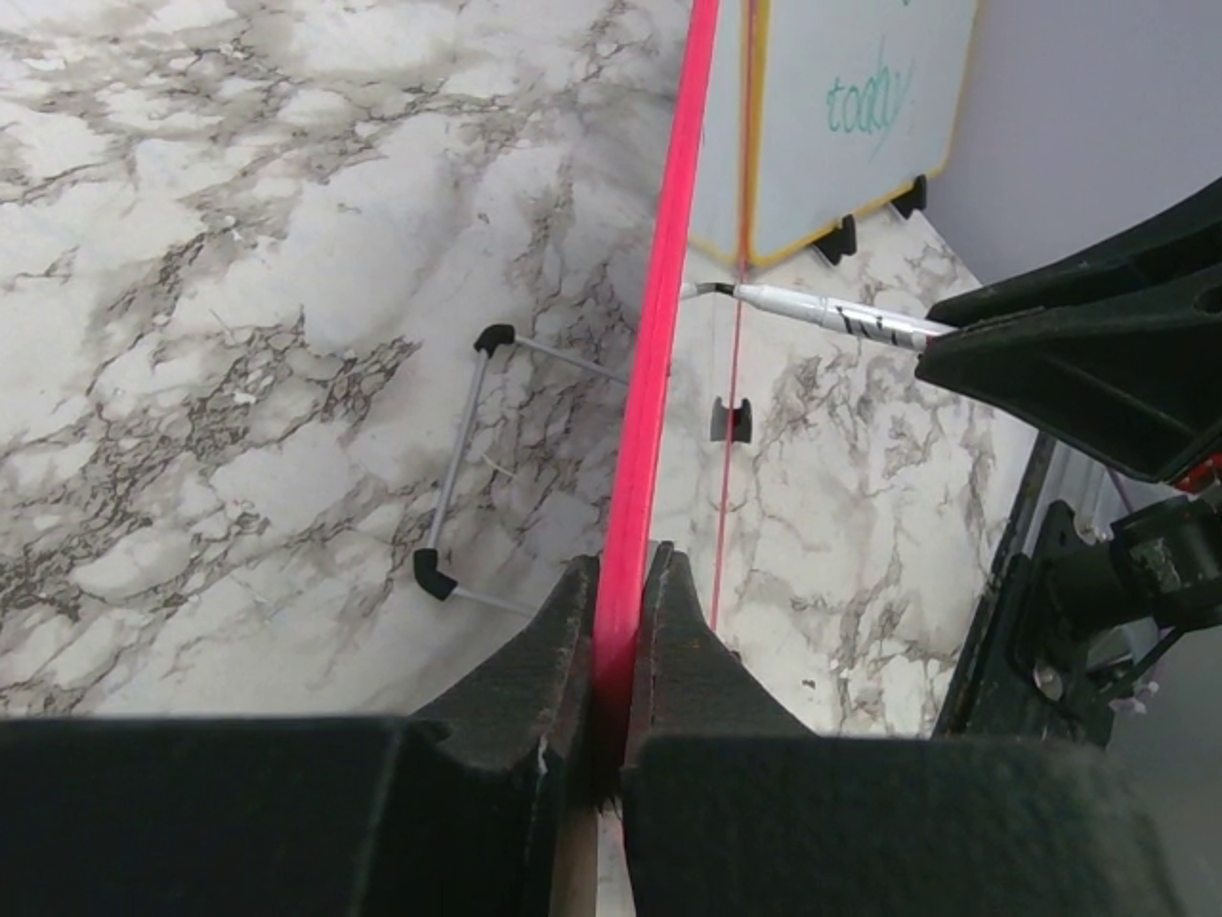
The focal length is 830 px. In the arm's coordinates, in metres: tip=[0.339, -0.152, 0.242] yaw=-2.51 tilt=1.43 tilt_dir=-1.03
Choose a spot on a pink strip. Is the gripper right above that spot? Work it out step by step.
Pink strip: pixel (665, 276)
Going straight down, the gripper lands at: (334, 776)
Offset right in the picture ~ -0.012 m, after correcting for the viewing angle (in raw pixels, the point is right of the landing spot)
Offset up in the picture ~ 0.038 m
Picture right, in the arm's axes = (cos(yaw), sin(yaw)) = (cos(-2.51), sin(-2.51)) = (-0.807, -0.590)
Picture up, in the arm's axes = (-sin(yaw), cos(yaw)) = (0.590, -0.807)
Move = offset right * picture right + offset up * picture up = -0.012 * (-0.807, -0.590) + 0.038 * (0.590, -0.807) = (0.032, -0.024) m
Goal = tip + move = (0.339, -0.152) + (0.032, -0.024) = (0.371, -0.176) m
Length of the move = sqrt(0.032**2 + (-0.024)**2) = 0.040 m
Lined up (within 0.02 m)? 0.040 >= 0.02, so no
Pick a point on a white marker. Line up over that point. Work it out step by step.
White marker: pixel (839, 316)
Going straight down, the gripper lands at: (334, 776)
Offset right in the picture ~ 0.086 m
Offset up in the picture ~ 0.112 m
Picture right, in the arm's axes = (cos(yaw), sin(yaw)) = (cos(-2.51), sin(-2.51)) = (-0.807, -0.590)
Picture up, in the arm's axes = (-sin(yaw), cos(yaw)) = (0.590, -0.807)
Move = offset right * picture right + offset up * picture up = 0.086 * (-0.807, -0.590) + 0.112 * (0.590, -0.807) = (-0.003, -0.141) m
Goal = tip + move = (0.339, -0.152) + (-0.003, -0.141) = (0.336, -0.293) m
Length of the move = sqrt((-0.003)**2 + (-0.141)**2) = 0.141 m
Already lined up (within 0.02 m)? 0.141 >= 0.02, so no
